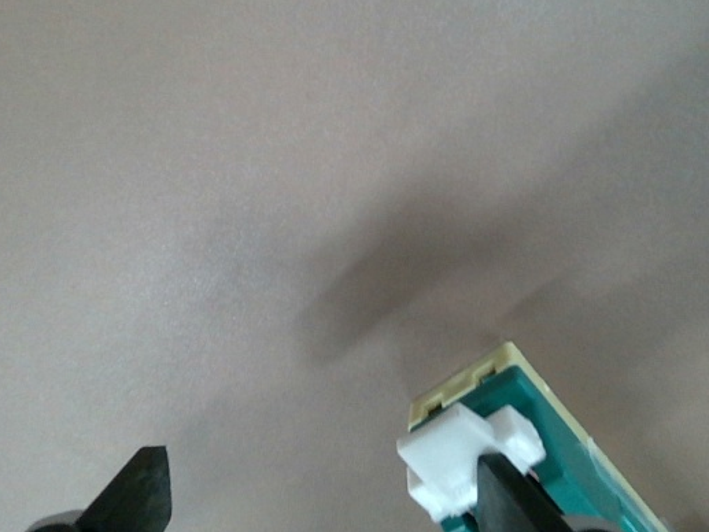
The white lever near (461,457) appears at a camera distance of 14.3 centimeters.
The distance from the camera to the spot at (534,399) is 15.5 centimeters.
The actual distance between the spot at (523,491) and the white lever near (461,457) is close to 2.4 centimeters.
The picture puts the spot at (523,491) at a depth of 12.0 centimeters.
The depth of the spot at (395,487) is 20.3 centimeters.
The spot at (33,251) lies at a distance from the spot at (395,487) of about 16.4 centimeters.
Between the spot at (701,317) and the spot at (384,272), the distance is 10.0 centimeters.
